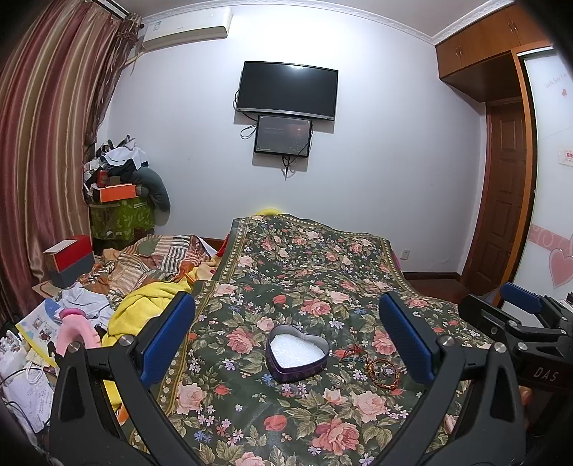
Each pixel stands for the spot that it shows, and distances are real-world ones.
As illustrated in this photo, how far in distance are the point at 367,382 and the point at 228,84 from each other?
1.920m

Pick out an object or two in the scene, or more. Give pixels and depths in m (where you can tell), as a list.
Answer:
- red cord bracelet (353,353)
- floral bedspread (308,272)
- heart-shaped tin (296,353): 0.305 m
- beaded bracelet (385,371)

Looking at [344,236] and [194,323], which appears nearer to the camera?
[194,323]

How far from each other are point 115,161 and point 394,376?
1.867 m

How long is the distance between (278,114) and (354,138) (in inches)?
24.25

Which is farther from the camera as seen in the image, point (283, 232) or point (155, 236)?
point (155, 236)

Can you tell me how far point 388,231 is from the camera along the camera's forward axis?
1.801m

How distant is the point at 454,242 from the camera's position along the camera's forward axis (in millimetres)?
1846

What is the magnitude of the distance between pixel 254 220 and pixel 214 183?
36.68 inches

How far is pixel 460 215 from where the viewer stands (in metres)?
1.764

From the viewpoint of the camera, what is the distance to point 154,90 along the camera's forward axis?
1392 mm

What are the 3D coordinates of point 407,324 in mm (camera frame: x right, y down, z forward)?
(52, 41, 80)

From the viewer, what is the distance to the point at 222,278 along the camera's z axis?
0.645m

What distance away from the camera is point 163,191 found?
1530mm

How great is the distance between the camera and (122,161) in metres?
1.209

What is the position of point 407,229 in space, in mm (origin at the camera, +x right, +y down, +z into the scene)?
(1086, -16, 1798)

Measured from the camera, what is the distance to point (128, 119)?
56.75 inches

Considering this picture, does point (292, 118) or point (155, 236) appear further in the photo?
point (292, 118)
